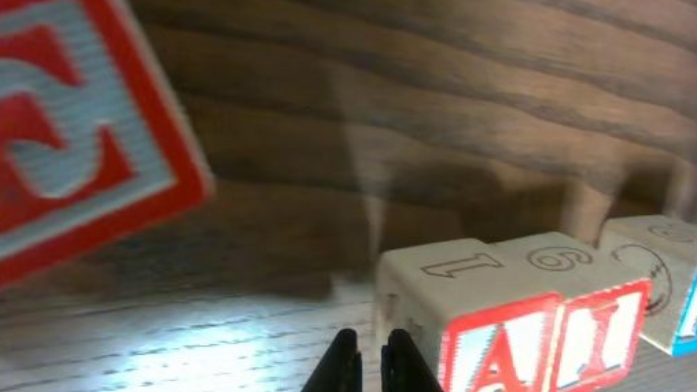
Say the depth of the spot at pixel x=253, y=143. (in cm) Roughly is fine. Approx. 9 cm
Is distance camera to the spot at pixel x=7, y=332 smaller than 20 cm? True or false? True
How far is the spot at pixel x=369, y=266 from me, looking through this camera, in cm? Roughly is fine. Approx. 11 cm
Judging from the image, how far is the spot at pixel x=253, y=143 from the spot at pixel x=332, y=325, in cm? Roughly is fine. Approx. 5 cm
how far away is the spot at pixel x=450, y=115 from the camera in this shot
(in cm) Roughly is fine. Approx. 10 cm
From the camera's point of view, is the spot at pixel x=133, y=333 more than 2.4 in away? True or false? True
